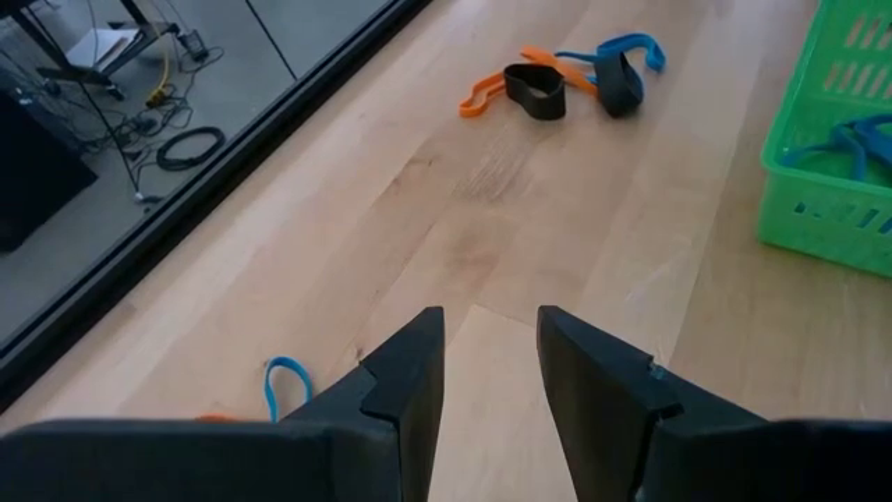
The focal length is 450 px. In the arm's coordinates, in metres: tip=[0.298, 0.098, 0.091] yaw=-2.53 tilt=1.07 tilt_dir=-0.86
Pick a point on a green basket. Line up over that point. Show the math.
Green basket: at (825, 214)
Where the gripper would land: (515, 458)
Error right in the picture ≈ 0.137 m
Error up in the picture ≈ 0.076 m
Picture right, in the arm's axes = (cos(yaw), sin(yaw)) = (cos(-2.53), sin(-2.53)) = (-0.819, -0.574)
Picture up, in the arm's axes = (-sin(yaw), cos(yaw)) = (0.574, -0.819)
Move = error right * picture right + error up * picture up = 0.137 * (-0.819, -0.574) + 0.076 * (0.574, -0.819) = (-0.069, -0.141) m
Target = tip + move = (0.298, 0.098) + (-0.069, -0.141) = (0.229, -0.043) m
Distance to move = sqrt((-0.069)^2 + (-0.141)^2) = 0.157 m
Lined up to begin with (within 0.02 m)? 0.157 >= 0.02, so no
